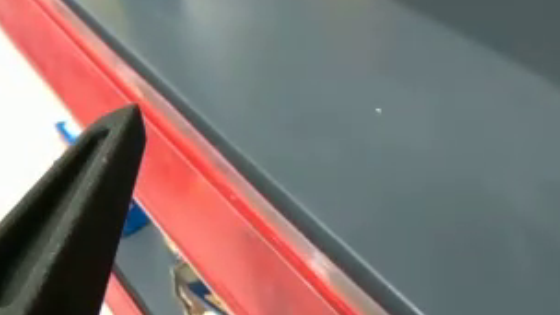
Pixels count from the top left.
1. Range to the point at (67, 179)?
10.2cm
2. What is the depth value of the point at (328, 159)?
19.7cm
3. In this picture, how far from the camera is the point at (299, 109)?
21.6cm
4. Depth estimate for the point at (378, 153), please.
19.7cm
5. Straight-line distance, the point at (328, 159) to the point at (299, 109)?
2.7cm
6. Distance of the point at (284, 23) from the lens?
25.7cm
7. Measure the point at (81, 32) to the point at (284, 23), straight line.
8.9cm
8. Check: the point at (275, 54) nearer than 30cm to camera?
Yes
